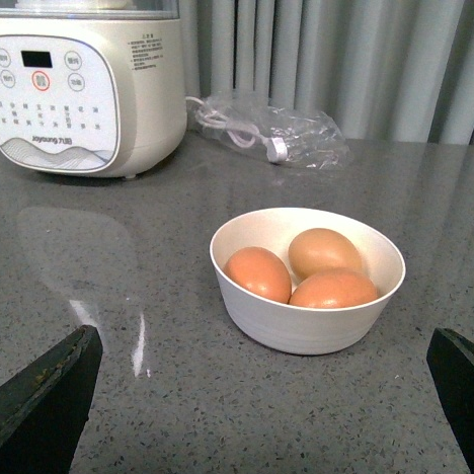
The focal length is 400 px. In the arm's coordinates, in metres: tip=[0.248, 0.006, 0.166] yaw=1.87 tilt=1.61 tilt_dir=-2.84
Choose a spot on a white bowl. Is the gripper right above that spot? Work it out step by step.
White bowl: at (305, 330)
Where the gripper would land: below the image
Gap right in the image ~ 0.032 m
Gap up in the image ~ 0.092 m
Image right, in the arm's axes = (cos(yaw), sin(yaw)) = (cos(1.87), sin(1.87)) = (-0.295, 0.956)
Image up, in the arm's axes = (-sin(yaw), cos(yaw)) = (-0.956, -0.295)
Move = gap right * image right + gap up * image up = 0.032 * (-0.295, 0.956) + 0.092 * (-0.956, -0.295) = (-0.097, 0.003) m
New position = tip + move = (0.248, 0.006) + (-0.097, 0.003) = (0.151, 0.009) m
Distance to move = sqrt((-0.097)**2 + 0.003**2) = 0.097 m
Lined up (within 0.02 m)? 0.097 >= 0.02, so no
